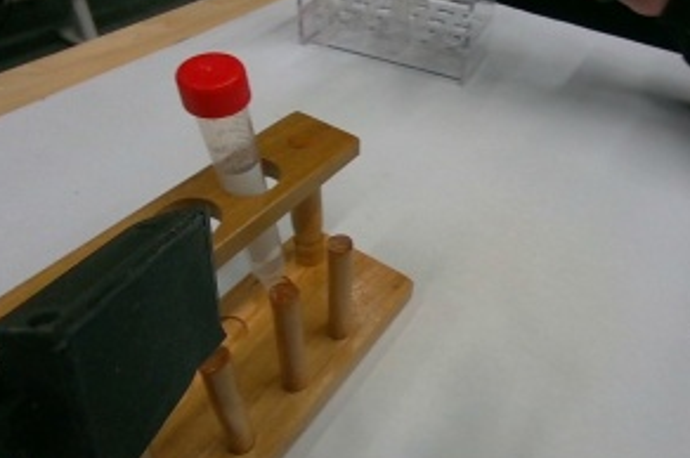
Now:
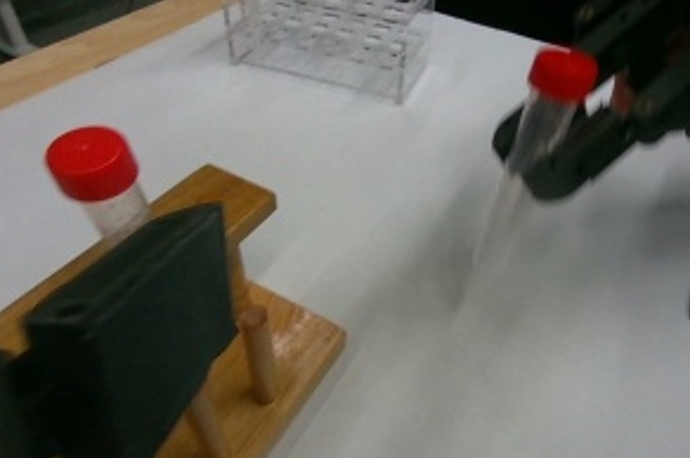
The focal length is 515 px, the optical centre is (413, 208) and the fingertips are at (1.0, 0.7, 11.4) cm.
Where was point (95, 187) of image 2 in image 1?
[216, 104]
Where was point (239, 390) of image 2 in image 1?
[315, 324]
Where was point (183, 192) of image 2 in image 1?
[276, 132]
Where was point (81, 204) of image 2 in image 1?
[200, 122]
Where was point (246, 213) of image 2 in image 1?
[334, 153]
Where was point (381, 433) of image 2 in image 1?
[445, 376]
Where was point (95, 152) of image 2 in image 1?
[217, 73]
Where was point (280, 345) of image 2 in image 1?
[352, 288]
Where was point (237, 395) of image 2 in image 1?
[312, 329]
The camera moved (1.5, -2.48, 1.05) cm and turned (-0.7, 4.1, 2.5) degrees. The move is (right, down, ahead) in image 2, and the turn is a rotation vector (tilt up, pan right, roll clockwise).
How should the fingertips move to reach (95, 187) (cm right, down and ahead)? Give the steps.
Match in image 1: (216, 104)
Lens distortion: small
Without the rotation = (216, 104) rotated by (0.7, -4.1, -2.5) degrees = (167, 104)
Disparity in y = 104 - 187 = -83 px
Pixels from centre = 104 - 208 = -104 px
Depth = (focal length × move down - pixels from centre × move ahead) / disparity = (515 × (-2.48) - (-104) × 1.05) / (-83) = (-1277.2 - (-109.2)) / (-83) = -1168 / (-83) = 14.1 cm
Right of the camera = (x - centre x) × depth / focal length = (95 - 413) × 14.1 / 515 = -8.7 cm
Down from the camera = (y - centre y) × depth / focal length = (187 - 208) × 14.1 / 515 = -0.6 cm
From the fingertips = (right, down, depth) - fingertips = (-8.7, -0.6, 14.1) - (1.0, 0.7, 11.4) = (-9.7, -1.3, 2.7) cm
Between the fingers? no
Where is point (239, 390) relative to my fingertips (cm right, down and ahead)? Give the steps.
Match in image 1: (315, 324)
Lens distortion: small
Without the rotation = (315, 324) rotated by (0.7, -4.1, -2.5) degrees = (282, 324)
Disparity in y = 324 - 390 = -66 px
Pixels from centre = 324 - 208 = 116 px
Depth = (focal length × move down - pixels from centre × move ahead) / disparity = (515 × (-2.48) - 116 × 1.05) / (-66) = (-1277.2 - 121.8) / (-66) = -1399 / (-66) = 21.2 cm
Right of the camera = (x - centre x) × depth / focal length = (239 - 413) × 21.2 / 515 = -7.2 cm
Down from the camera = (y - centre y) × depth / focal length = (390 - 208) × 21.2 / 515 = 7.5 cm
From the fingertips = (right, down, depth) - fingertips = (-7.2, 7.5, 21.2) - (1.0, 0.7, 11.4) = (-8.2, 6.8, 9.8) cm
Between the fingers? no
